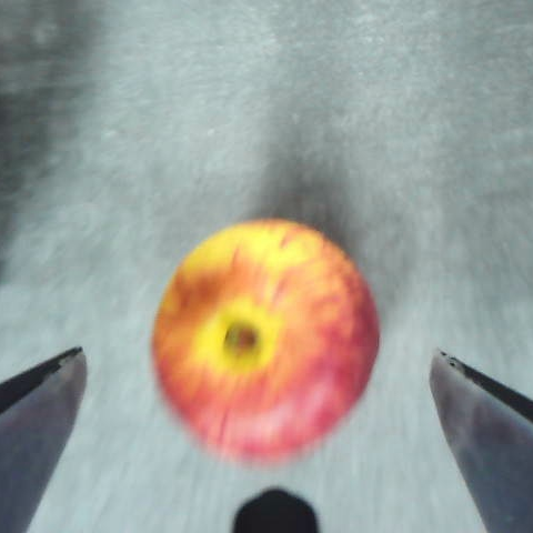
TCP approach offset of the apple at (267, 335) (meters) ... 0.010
